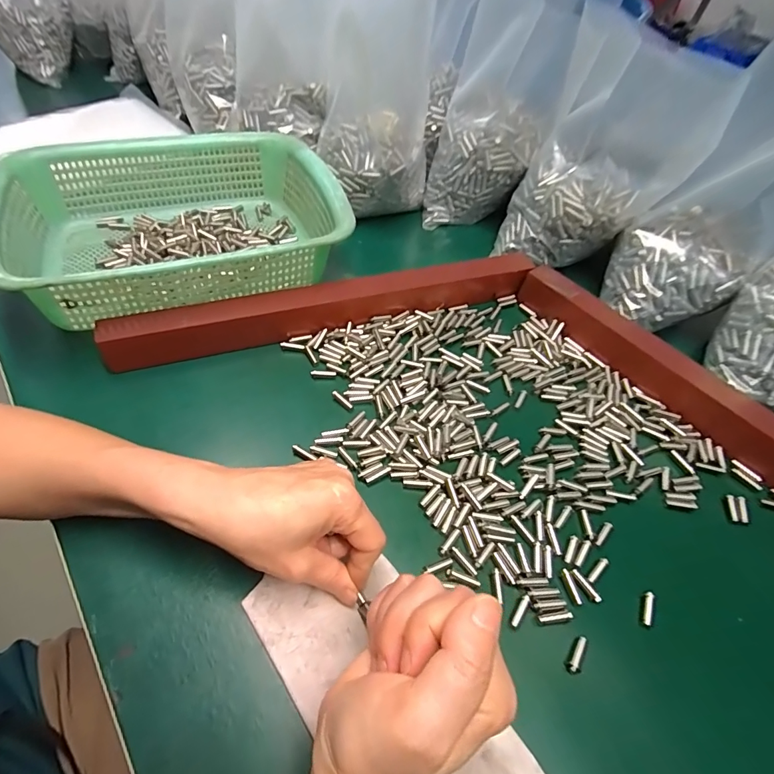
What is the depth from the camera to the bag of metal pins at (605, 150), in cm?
41.3
